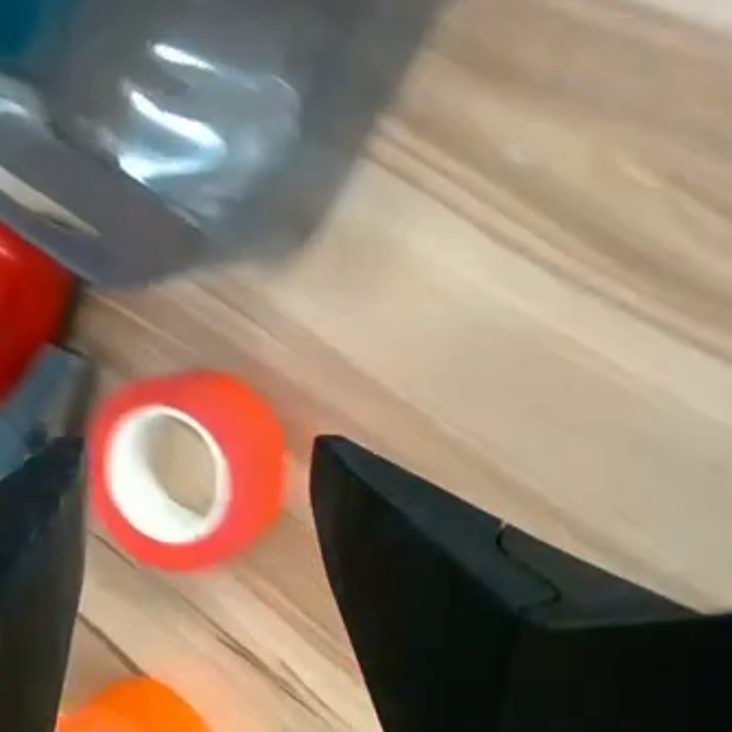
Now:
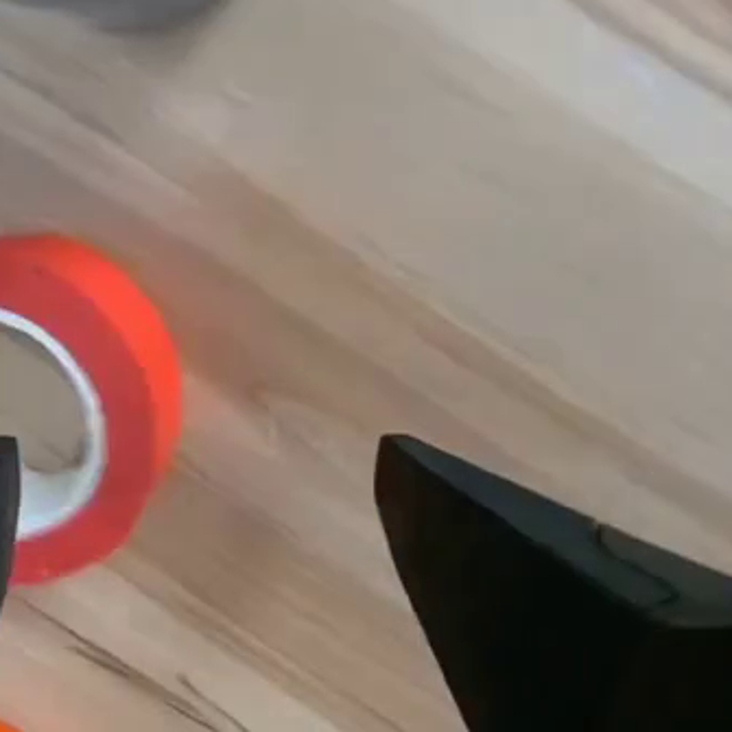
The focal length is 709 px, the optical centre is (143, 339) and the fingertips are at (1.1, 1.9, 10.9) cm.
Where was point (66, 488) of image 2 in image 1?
[210, 519]
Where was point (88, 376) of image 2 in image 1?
[220, 449]
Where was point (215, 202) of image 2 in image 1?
[304, 353]
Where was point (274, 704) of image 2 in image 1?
[347, 691]
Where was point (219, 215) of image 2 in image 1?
[306, 360]
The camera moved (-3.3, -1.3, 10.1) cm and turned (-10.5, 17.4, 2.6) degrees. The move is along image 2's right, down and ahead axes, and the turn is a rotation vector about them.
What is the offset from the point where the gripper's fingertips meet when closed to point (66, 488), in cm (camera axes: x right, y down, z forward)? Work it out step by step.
In image 1: (210, 519)
Lens distortion: small
Without the rotation = (210, 519) rotated by (10.5, -17.4, -2.6) degrees = (-2, 388)
Disparity in y = 388 - 488 = -100 px
Pixels from centre = 388 - 339 = 49 px
Depth = (focal length * move down - pixels from centre * move ahead) / disparity = (709 * (-1.3) - 49 * 10.1) / (-100) = (-921.7 - 494.9) / (-100) = -1416.6 / (-100) = 14.2 cm
Right of the camera = (x - centre x) * depth / focal length = (66 - 143) * 14.2 / 709 = -1.5 cm
Down from the camera = (y - centre y) * depth / focal length = (488 - 339) * 14.2 / 709 = 3.0 cm
From the fingertips = (right, down, depth) - fingertips = (-1.5, 3.0, 14.2) - (1.1, 1.9, 10.9) = (-2.6, 1.1, 3.3) cm
If I closed now, would that point be between the fingertips? no
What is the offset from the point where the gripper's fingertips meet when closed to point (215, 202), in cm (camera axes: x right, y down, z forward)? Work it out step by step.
In image 1: (304, 353)
Lens distortion: small
Without the rotation = (304, 353) rotated by (10.5, -17.4, -2.6) degrees = (84, 220)
Disparity in x = 84 - 215 = -131 px
Pixels from centre = 84 - 143 = -59 px
Depth = (focal length * move right - pixels from centre * move ahead) / disparity = (709 * (-3.3) - (-59) * 10.1) / (-131) = (-2339.7 - (-595.9)) / (-131) = -1743.8 / (-131) = 13.3 cm
Right of the camera = (x - centre x) * depth / focal length = (215 - 143) * 13.3 / 709 = 1.4 cm
Down from the camera = (y - centre y) * depth / focal length = (202 - 339) * 13.3 / 709 = -2.6 cm
From the fingertips = (right, down, depth) - fingertips = (1.4, -2.6, 13.3) - (1.1, 1.9, 10.9) = (0.3, -4.5, 2.4) cm
If I closed now, would that point be between the fingertips? no
